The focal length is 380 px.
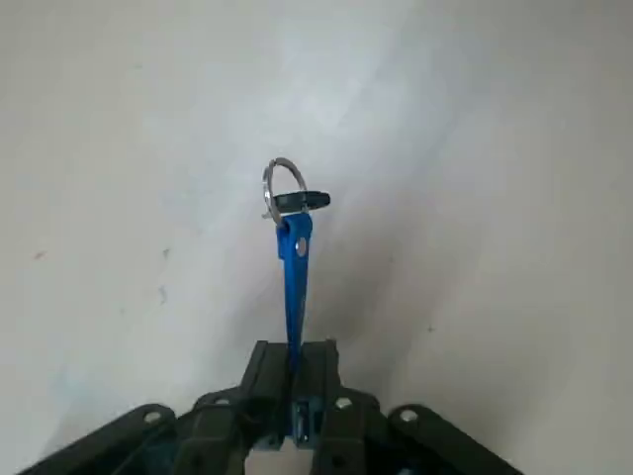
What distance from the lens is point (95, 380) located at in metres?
0.31

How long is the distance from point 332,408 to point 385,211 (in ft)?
0.67

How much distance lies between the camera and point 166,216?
29.0 cm

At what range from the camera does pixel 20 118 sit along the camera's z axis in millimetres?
280

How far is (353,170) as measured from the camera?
0.928ft

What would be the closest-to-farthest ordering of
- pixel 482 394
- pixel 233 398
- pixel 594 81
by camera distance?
pixel 233 398, pixel 594 81, pixel 482 394

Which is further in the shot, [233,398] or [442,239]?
[442,239]

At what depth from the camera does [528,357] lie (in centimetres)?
30.6

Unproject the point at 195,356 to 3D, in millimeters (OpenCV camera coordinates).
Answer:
(-101, 93, 309)

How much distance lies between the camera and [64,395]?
0.32 metres

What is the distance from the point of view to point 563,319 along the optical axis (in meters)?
0.30

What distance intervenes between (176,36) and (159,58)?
2.0cm

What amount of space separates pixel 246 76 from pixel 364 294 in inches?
7.22

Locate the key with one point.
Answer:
[295, 273]

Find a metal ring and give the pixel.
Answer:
[281,189]

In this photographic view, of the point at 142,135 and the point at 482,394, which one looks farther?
the point at 482,394

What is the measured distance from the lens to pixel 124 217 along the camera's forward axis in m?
0.29

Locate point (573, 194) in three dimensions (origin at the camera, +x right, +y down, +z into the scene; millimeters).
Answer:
(190, -35, 284)

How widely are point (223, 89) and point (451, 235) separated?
200 millimetres
